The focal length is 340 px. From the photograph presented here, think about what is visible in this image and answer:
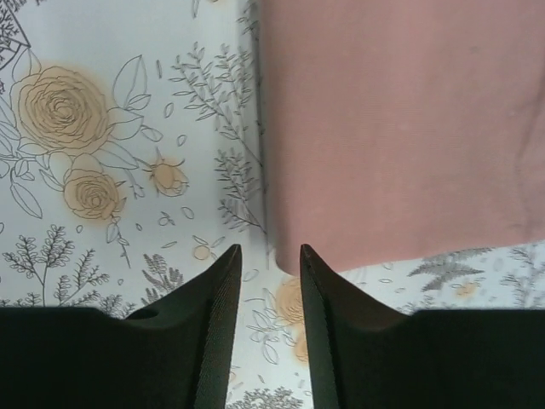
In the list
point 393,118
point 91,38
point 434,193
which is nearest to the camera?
point 91,38

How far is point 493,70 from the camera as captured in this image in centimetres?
18.0

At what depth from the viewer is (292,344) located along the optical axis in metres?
0.231

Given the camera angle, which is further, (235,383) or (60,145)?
(235,383)

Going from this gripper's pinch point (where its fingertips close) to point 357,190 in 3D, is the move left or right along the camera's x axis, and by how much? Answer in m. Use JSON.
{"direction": "right", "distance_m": 0.050}

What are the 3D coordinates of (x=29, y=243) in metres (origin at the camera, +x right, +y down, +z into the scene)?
(-0.127, 0.018, 0.172)

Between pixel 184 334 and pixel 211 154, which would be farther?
pixel 211 154

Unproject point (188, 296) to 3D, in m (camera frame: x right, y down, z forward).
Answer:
(-0.022, 0.023, 0.088)

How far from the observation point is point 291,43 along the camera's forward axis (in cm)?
15.8

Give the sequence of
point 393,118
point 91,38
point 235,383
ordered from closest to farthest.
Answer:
point 91,38
point 393,118
point 235,383

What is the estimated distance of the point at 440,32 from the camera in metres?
0.169

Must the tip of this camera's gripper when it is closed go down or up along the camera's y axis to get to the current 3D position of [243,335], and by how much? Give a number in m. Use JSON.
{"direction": "down", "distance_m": 0.064}

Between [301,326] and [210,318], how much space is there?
0.524ft

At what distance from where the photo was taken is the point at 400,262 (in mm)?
224

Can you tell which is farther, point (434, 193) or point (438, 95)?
point (434, 193)

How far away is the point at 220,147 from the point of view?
0.175m

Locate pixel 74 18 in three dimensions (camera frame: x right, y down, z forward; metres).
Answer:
(-0.086, -0.082, 0.143)

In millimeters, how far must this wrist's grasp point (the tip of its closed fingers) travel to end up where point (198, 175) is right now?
60

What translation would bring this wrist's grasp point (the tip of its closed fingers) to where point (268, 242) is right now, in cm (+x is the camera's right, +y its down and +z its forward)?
(-0.1, 0.1, 5.0)

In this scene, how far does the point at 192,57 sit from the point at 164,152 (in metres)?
0.048

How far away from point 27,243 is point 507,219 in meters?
0.290

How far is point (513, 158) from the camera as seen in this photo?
0.661 ft

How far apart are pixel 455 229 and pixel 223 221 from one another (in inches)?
6.03

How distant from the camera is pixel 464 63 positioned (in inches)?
6.98

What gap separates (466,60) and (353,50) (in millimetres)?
65

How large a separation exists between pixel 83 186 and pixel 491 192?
0.780 ft

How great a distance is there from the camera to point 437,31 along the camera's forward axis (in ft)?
0.552
